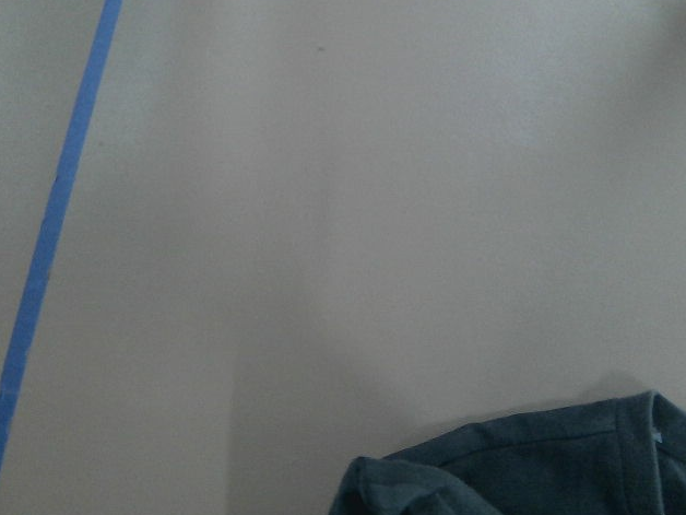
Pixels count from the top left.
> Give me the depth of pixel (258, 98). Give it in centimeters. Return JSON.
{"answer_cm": 28.1}
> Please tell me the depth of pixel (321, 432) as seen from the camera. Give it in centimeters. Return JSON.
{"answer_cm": 23.9}
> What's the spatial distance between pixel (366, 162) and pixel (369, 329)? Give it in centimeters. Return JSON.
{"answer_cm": 9.0}
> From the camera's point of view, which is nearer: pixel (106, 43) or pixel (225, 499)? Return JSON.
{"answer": "pixel (225, 499)"}
